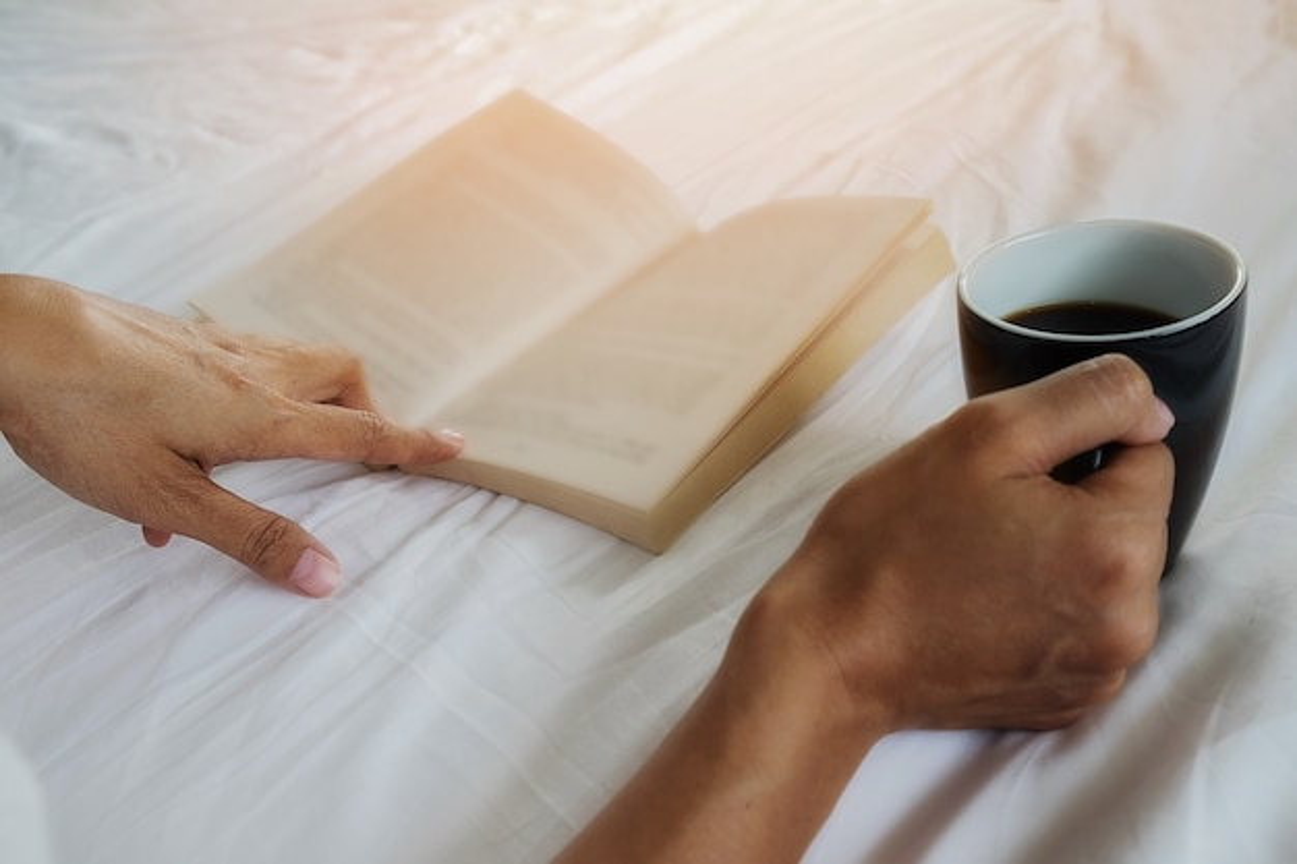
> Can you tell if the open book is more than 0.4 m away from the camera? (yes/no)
yes
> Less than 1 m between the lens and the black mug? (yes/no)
yes
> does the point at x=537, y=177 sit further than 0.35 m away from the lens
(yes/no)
yes
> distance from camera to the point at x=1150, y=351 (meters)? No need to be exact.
0.48 m
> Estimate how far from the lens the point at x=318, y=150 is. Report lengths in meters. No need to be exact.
0.91 m
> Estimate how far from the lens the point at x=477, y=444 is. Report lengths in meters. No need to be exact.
0.63 m
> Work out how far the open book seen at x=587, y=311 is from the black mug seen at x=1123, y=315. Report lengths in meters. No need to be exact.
0.21 m
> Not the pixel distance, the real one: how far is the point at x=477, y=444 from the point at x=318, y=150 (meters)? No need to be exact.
0.33 m
